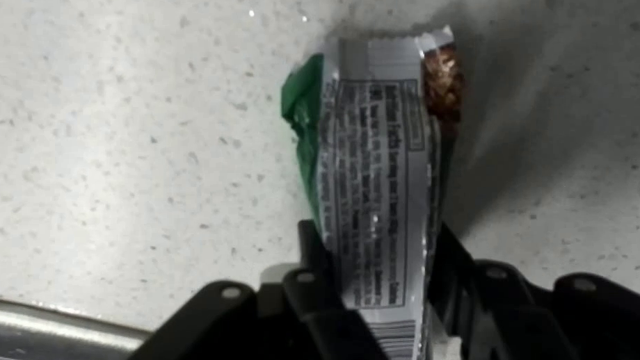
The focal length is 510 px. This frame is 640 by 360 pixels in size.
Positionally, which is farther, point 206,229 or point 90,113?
point 206,229

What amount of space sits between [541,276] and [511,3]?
0.329 ft

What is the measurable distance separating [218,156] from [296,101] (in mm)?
36

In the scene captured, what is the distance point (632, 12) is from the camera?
145 millimetres

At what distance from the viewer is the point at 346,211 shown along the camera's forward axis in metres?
0.137

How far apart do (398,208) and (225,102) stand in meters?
0.062

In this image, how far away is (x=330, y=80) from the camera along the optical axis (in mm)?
139

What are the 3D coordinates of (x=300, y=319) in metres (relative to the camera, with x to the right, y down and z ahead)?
(-0.004, 0.029, 0.104)

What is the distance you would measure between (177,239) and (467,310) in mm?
103

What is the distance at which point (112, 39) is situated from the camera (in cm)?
14.4

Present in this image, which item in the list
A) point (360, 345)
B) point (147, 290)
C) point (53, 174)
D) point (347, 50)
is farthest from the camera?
point (147, 290)

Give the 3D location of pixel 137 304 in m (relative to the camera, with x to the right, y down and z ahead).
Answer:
(-0.073, 0.049, 0.196)

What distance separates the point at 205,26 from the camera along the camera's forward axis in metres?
0.143

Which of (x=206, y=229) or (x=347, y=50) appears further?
(x=206, y=229)

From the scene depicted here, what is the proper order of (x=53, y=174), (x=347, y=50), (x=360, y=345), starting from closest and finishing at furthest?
1. (x=360, y=345)
2. (x=347, y=50)
3. (x=53, y=174)

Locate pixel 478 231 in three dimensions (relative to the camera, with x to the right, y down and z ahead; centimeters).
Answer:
(5.5, 1.8, 18.1)

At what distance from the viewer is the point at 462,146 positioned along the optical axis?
16.4cm

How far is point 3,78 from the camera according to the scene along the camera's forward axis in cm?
14.9

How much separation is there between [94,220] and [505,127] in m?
0.141

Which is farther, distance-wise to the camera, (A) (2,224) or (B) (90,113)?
(A) (2,224)

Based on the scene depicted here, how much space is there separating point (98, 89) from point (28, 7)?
0.028 meters

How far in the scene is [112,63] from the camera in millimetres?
148

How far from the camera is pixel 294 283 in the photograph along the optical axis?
0.404ft
